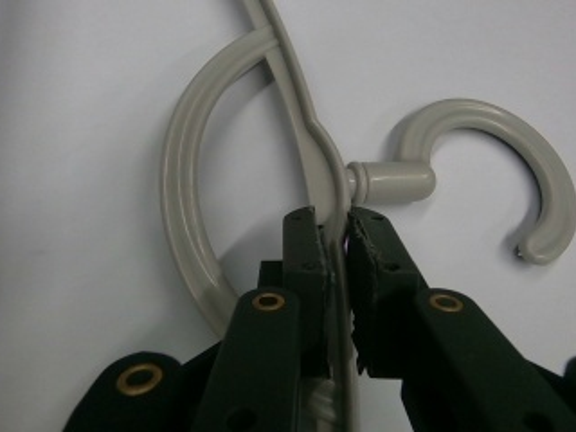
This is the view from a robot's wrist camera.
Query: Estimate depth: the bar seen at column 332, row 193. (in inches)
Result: Its depth is about 4.1 in.
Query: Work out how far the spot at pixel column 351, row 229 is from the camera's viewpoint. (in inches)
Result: The camera is 3.6 in from the spot at pixel column 351, row 229.
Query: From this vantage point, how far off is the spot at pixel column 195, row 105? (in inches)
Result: It's 4.3 in away.
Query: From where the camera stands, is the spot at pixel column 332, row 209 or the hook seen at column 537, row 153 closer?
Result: It looks like the spot at pixel column 332, row 209 is nearer.
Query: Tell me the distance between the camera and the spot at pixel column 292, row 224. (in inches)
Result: That's 3.5 in.
